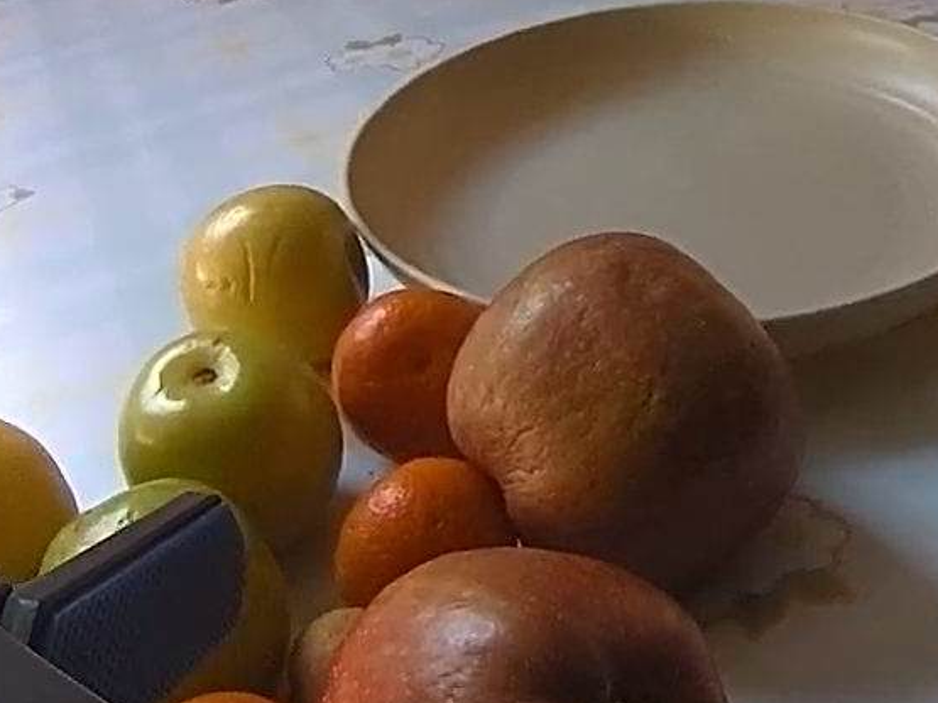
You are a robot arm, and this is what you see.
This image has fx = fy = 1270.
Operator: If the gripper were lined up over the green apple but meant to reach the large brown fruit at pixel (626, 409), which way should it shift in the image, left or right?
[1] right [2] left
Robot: [1]
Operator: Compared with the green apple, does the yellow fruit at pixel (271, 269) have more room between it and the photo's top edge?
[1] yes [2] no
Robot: [2]
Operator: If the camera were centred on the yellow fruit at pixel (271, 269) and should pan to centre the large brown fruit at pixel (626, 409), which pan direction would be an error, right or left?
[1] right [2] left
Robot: [2]
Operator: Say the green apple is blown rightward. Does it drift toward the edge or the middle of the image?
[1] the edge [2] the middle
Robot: [2]
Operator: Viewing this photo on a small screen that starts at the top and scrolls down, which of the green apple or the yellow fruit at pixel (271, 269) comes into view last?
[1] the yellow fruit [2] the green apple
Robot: [2]
